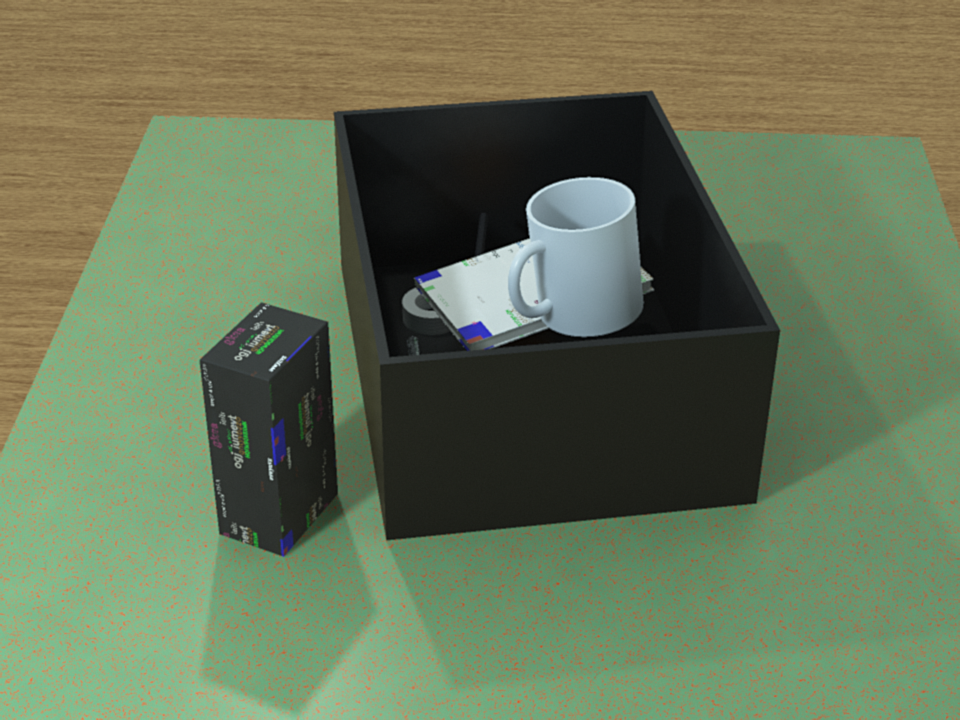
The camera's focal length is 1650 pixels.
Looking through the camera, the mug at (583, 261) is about 1.30 metres away.
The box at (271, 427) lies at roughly 1.20 metres from the camera.
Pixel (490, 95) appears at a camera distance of 3.35 metres.
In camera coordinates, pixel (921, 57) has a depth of 3.51 metres.
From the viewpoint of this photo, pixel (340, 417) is 1.42 metres away.
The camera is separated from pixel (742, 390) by 1.26 metres.
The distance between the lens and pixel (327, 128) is 1.85 metres.
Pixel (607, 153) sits 1.58 metres from the camera.
